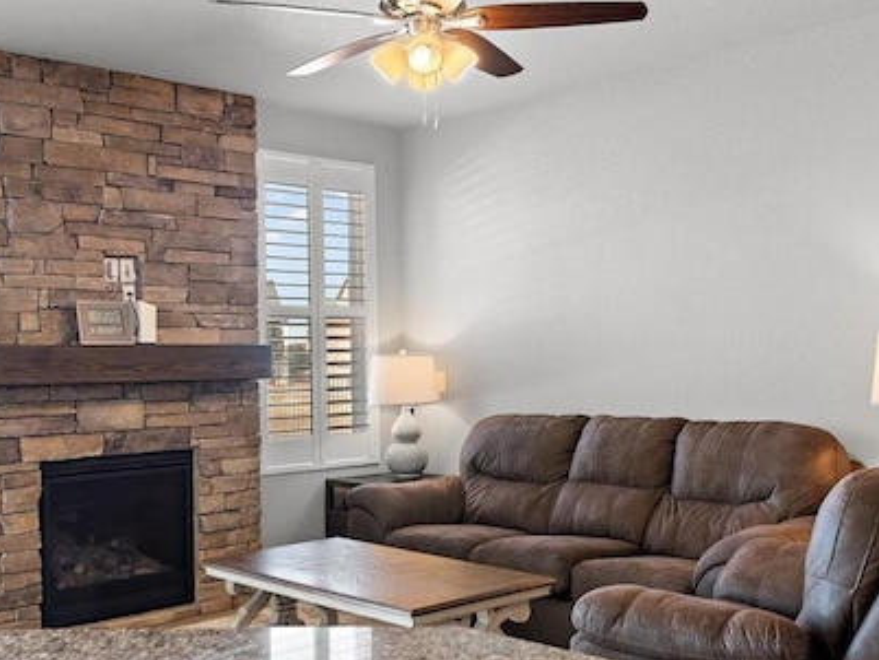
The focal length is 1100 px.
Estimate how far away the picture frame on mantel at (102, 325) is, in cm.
497.7
